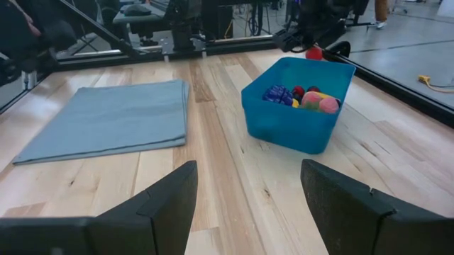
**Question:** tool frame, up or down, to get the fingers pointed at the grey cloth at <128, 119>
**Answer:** Down.

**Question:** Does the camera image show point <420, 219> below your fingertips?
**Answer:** Yes.

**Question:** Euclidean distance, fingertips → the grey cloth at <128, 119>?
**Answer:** 33.3 cm.

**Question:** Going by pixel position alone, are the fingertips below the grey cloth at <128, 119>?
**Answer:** Yes.

